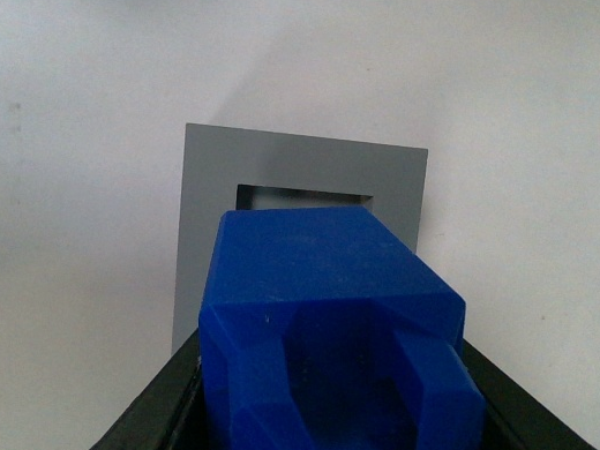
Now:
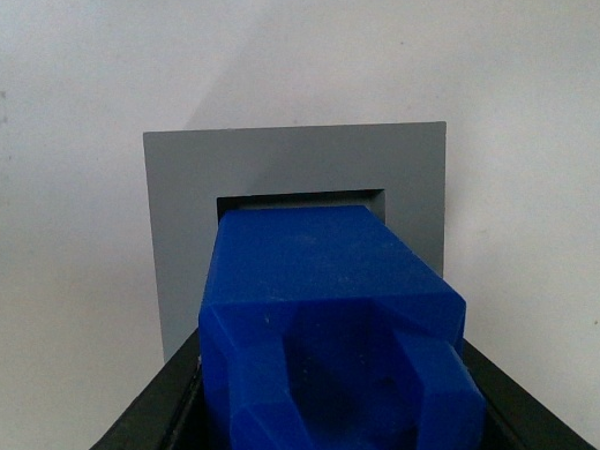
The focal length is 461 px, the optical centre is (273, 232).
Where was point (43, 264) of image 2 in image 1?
[48, 258]
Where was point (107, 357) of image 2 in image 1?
[104, 344]
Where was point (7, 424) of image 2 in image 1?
[9, 406]
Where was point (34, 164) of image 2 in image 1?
[43, 168]
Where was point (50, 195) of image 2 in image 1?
[57, 196]
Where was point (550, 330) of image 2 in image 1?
[505, 325]
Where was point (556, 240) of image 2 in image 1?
[508, 243]
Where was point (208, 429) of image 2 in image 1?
on the gripper
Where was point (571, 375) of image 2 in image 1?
[524, 366]
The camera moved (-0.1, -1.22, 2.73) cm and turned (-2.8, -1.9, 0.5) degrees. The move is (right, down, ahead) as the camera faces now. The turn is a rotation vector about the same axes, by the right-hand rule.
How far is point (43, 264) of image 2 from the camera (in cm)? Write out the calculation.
In image 1: (48, 258)
Lens distortion: small
With the camera's turn undone = (48, 258) rotated by (2.8, 1.9, -0.5) degrees = (67, 237)
Parallax in y = 237 − 264 = -27 px
Pixels from centre = 237 − 232 = 5 px
Depth = (focal length × move down − pixels from centre × move ahead) / parallax = (461 × (-1.22) − 5 × 2.73) / (-27) = (-562.42 − 13.65) / (-27) = -576.07 / (-27) = 21.3 cm
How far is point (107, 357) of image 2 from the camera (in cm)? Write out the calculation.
In image 1: (104, 344)
Lens distortion: small
With the camera's turn undone = (104, 344) rotated by (2.8, 1.9, -0.5) degrees = (124, 321)
Parallax in y = 321 − 357 = -36 px
Pixels from centre = 321 − 232 = 89 px
Depth = (focal length × move down − pixels from centre × move ahead) / parallax = (461 × (-1.22) − 89 × 2.73) / (-36) = (-562.42 − 242.97) / (-36) = -805.39 / (-36) = 22.4 cm
